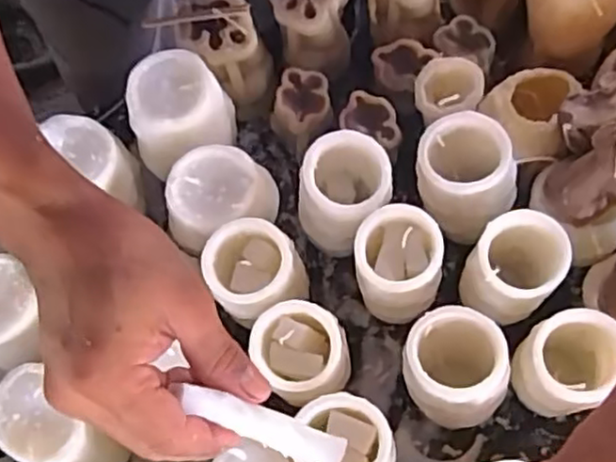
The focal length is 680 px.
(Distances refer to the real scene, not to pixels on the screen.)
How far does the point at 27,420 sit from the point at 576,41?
489 millimetres

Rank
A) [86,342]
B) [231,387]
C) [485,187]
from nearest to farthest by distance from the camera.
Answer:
[86,342]
[231,387]
[485,187]

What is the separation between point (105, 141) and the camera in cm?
49.2

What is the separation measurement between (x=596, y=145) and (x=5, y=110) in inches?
13.58

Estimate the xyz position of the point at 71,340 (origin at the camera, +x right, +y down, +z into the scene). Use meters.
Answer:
(-0.101, 0.047, 0.291)

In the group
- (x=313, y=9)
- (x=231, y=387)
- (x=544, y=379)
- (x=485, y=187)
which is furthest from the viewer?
(x=313, y=9)

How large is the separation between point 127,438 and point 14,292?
7.84 inches

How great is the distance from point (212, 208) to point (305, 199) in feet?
0.213

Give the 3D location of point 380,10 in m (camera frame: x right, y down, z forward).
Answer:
(0.061, -0.180, 0.579)

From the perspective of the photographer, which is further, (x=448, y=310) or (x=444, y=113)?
(x=444, y=113)

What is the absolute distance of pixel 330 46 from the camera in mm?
572

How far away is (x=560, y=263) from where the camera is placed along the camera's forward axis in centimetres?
42.3

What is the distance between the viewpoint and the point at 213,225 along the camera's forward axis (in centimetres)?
46.2

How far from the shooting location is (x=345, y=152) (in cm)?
51.7

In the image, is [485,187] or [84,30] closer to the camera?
[485,187]

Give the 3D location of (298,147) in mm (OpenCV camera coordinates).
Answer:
(-7, -68, 571)

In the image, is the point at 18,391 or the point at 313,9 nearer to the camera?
the point at 18,391

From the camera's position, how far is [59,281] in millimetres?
304

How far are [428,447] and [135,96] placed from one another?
33.3cm

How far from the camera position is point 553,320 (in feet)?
1.363

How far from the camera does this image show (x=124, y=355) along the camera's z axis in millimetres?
287

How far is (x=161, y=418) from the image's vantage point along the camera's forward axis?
0.963 ft

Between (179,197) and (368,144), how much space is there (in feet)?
0.438
